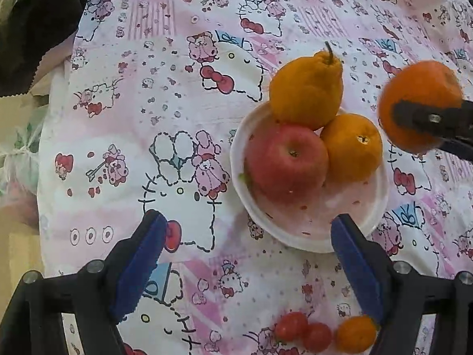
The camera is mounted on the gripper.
Looking through the camera, the red apple is about 228 mm away.
The actual distance between the red apple at 285,163 and the white plate at 301,227 is close to 80 mm.
The real width of the red apple is roughly 84 mm.
The patterned bedspread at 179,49 has a depth from the camera of 345 mm.
